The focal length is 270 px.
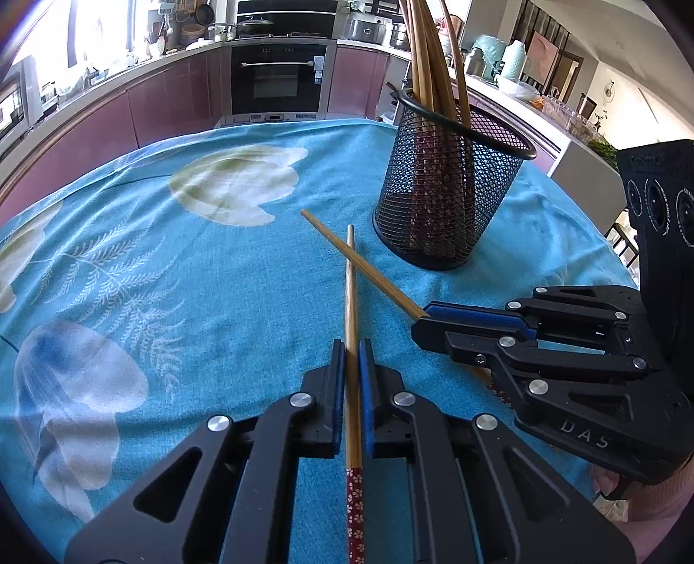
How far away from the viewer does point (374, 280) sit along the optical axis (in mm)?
147

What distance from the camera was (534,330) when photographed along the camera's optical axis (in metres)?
0.101

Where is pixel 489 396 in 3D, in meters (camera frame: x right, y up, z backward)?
(0.078, -0.065, -0.125)

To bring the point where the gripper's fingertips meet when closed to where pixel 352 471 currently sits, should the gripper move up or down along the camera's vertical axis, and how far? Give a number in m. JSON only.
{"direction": "down", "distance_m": 0.043}

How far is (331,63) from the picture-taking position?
1595mm

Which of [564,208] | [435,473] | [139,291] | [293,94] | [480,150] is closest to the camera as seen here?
[435,473]

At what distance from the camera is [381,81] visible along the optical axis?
5.506 ft

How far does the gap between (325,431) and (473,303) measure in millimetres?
131

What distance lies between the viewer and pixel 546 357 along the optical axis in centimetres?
7.6

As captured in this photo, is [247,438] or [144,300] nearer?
[247,438]

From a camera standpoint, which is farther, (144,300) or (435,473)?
(144,300)

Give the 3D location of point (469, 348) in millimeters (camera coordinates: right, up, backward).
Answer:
(51, -29, -102)

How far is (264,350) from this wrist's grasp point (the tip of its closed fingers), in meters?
0.042

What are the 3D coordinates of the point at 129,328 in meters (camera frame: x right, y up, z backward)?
(-0.127, -0.028, -0.113)

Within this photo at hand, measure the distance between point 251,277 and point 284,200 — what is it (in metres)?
0.075

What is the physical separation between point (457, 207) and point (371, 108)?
90.23 inches

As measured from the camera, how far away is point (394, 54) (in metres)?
1.251

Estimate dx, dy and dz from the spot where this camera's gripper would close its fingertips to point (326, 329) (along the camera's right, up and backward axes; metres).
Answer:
(-0.012, 0.009, -0.007)

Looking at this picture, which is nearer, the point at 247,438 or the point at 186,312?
the point at 247,438

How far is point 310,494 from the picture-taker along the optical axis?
86 millimetres

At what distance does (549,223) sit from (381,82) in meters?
2.066

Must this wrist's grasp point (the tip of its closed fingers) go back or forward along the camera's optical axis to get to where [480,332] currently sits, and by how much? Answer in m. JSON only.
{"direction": "back", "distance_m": 0.025}

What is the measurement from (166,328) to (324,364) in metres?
0.089

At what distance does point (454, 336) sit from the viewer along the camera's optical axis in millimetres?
112

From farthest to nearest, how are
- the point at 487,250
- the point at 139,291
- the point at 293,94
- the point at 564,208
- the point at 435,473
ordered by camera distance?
the point at 293,94 → the point at 564,208 → the point at 487,250 → the point at 139,291 → the point at 435,473

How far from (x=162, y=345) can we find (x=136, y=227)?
108 mm

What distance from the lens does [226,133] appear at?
23.8 centimetres
